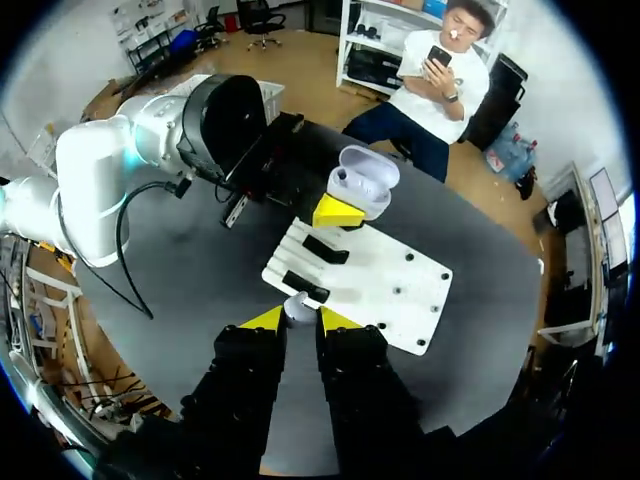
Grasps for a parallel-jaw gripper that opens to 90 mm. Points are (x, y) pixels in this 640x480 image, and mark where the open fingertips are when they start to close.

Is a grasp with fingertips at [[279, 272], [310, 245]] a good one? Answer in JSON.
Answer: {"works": false, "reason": "finger_hits_object"}

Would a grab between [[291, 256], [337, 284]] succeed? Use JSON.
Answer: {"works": false, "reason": "misses"}

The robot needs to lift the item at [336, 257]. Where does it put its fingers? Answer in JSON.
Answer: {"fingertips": [[317, 264], [329, 242]]}

